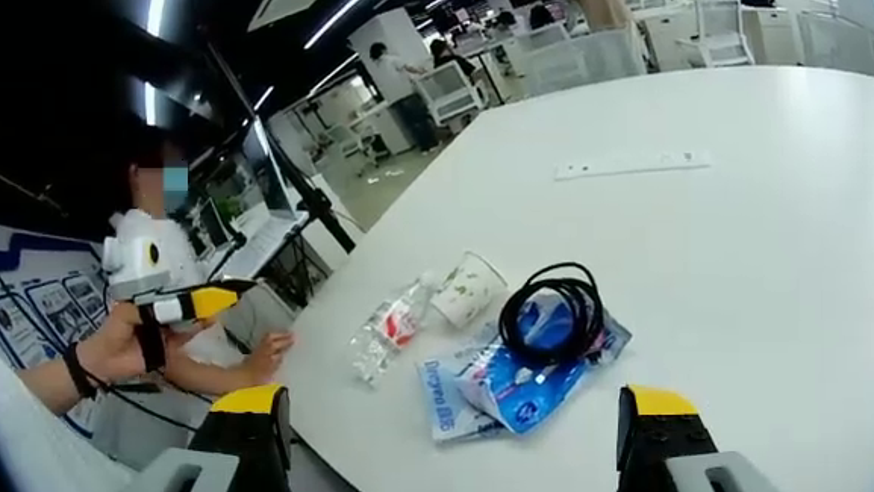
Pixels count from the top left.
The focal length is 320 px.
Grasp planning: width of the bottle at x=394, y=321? 60 millimetres
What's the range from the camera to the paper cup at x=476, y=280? 373 millimetres
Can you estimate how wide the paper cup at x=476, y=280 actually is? 78 millimetres
